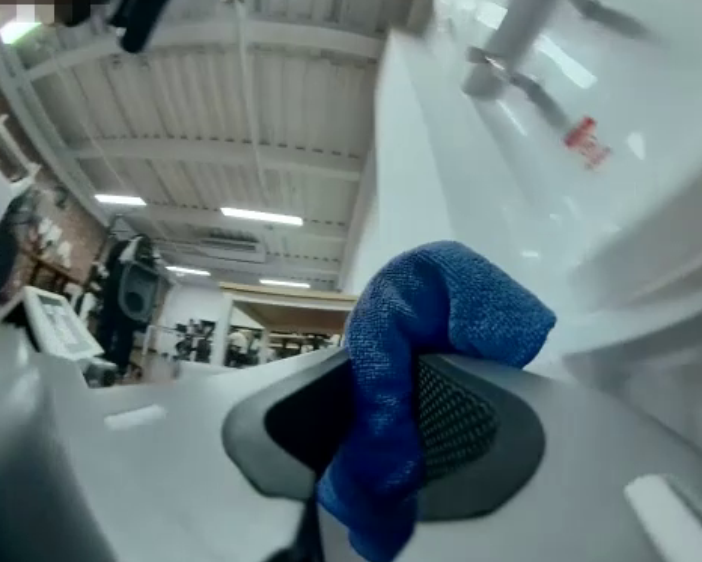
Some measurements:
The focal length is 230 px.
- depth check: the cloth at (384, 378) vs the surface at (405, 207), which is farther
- the surface at (405, 207)
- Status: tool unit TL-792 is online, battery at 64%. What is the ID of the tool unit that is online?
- TL-792
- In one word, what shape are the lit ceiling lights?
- Rectangular
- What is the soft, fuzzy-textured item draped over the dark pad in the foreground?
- A blue cloth
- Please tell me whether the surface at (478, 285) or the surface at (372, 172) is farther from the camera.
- the surface at (372, 172)
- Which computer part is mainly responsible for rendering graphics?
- The GPU (graphics card)
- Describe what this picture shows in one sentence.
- A gripper's dark pad holds a folded blue cloth near a glossy white surface, with a large room with a ribbed ceiling and strip lights in the background.
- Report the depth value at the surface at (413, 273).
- 96 mm
